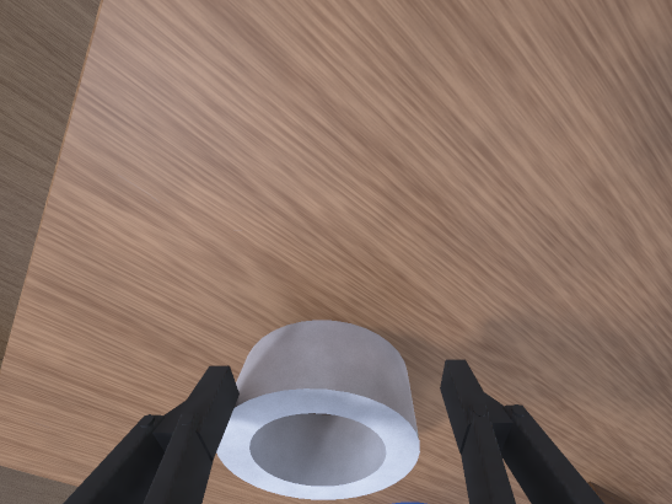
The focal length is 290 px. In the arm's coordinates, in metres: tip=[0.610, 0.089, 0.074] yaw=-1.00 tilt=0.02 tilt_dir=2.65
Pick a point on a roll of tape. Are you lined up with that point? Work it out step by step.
Roll of tape: at (321, 441)
Going straight down, the gripper lands at: (343, 323)
Gap right in the image ~ -0.018 m
Gap up in the image ~ -0.092 m
Image right, in the arm's axes = (cos(yaw), sin(yaw)) = (cos(-1.00), sin(-1.00)) = (0.540, -0.841)
Image up, in the arm's axes = (-sin(yaw), cos(yaw)) = (0.841, 0.540)
Move = gap right * image right + gap up * image up = -0.018 * (0.540, -0.841) + (-0.092) * (0.841, 0.540) = (-0.087, -0.035) m
Goal = tip + move = (0.610, 0.089) + (-0.087, -0.035) = (0.523, 0.054) m
Distance to move = sqrt((-0.087)**2 + (-0.035)**2) = 0.094 m
Lined up (within 0.02 m)? 0.094 >= 0.02, so no
